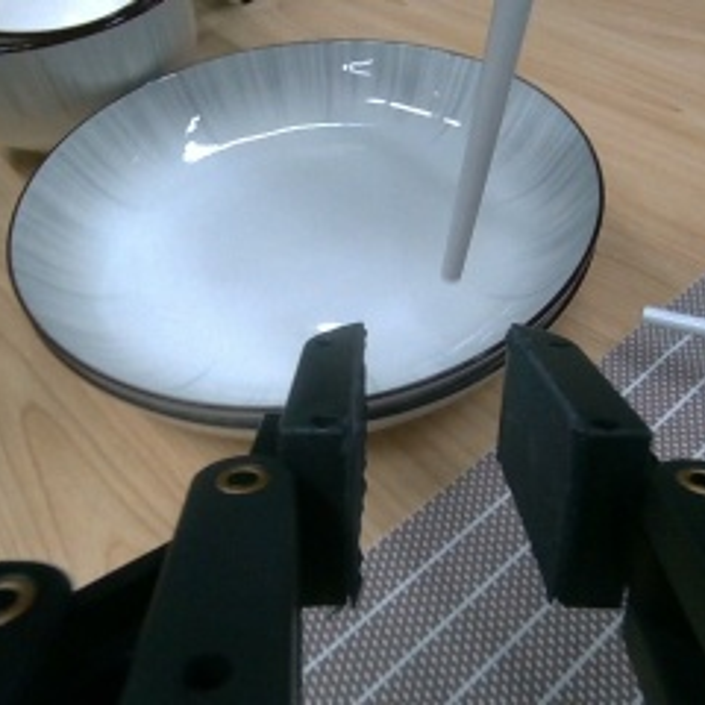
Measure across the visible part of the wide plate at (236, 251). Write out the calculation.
Real size ≈ 16.6 cm
Edge pixels: (20, 295), (599, 181)
Size in the image = √((599 − 20)² + (295 − 181)²) = 590 px
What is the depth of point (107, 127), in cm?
22.9
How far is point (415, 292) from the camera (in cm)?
20.2
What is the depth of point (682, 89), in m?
0.294
